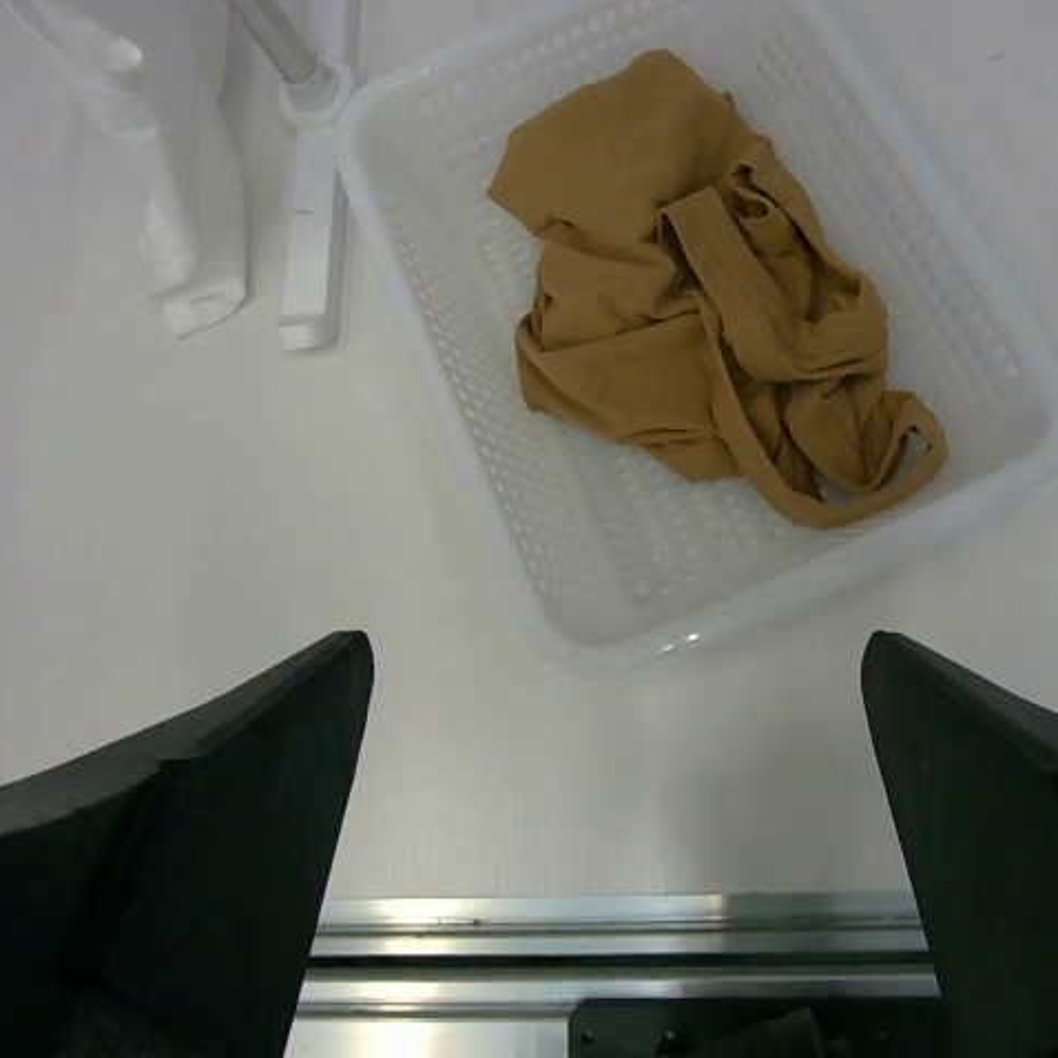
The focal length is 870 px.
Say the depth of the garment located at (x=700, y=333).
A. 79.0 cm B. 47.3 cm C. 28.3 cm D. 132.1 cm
B
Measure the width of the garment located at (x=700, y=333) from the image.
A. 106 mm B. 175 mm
B
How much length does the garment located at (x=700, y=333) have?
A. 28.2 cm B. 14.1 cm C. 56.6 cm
A
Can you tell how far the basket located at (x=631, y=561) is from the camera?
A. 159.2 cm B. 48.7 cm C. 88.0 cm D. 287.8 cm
B
